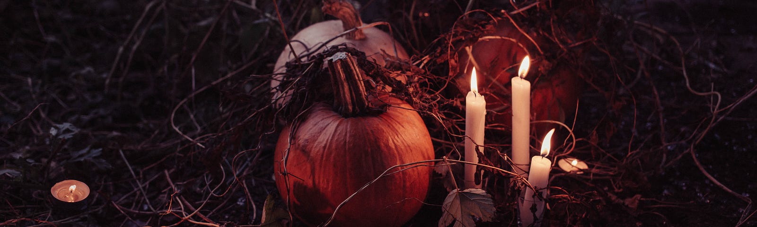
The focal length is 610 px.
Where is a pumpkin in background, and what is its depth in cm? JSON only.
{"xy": [541, 76], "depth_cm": 74.5}
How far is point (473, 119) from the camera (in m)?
0.621
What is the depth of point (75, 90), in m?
1.024
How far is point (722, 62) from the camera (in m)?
0.991
